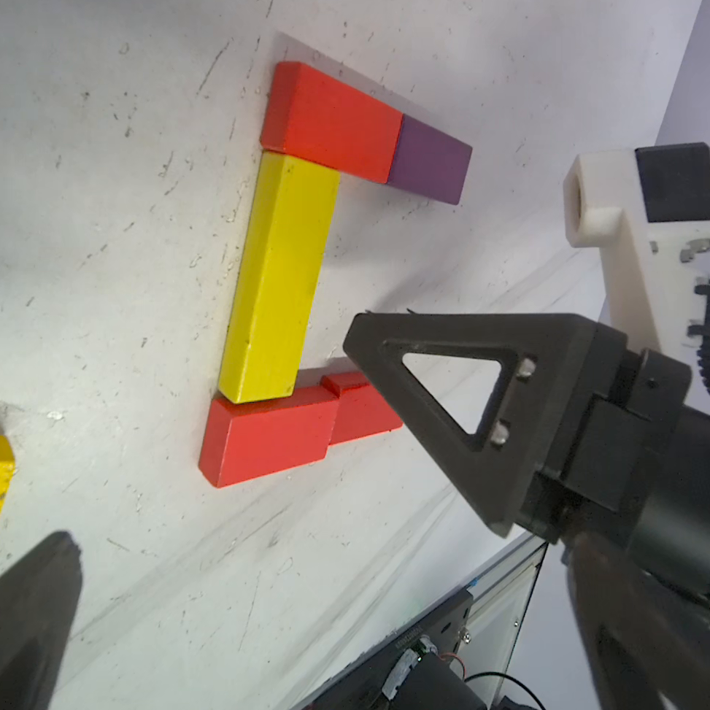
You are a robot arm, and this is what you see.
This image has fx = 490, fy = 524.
The left/right displacement of the yellow block at (x=295, y=192) relative to the tool tip is 13 millimetres left.
From the hand's current position, the dark purple block at (x=426, y=168) is to the right.
Distance from the fingertips to the red block at (x=329, y=125): 136 millimetres.
The approach-axis offset between the TCP and the yellow block at (x=295, y=192) is 112 millimetres.
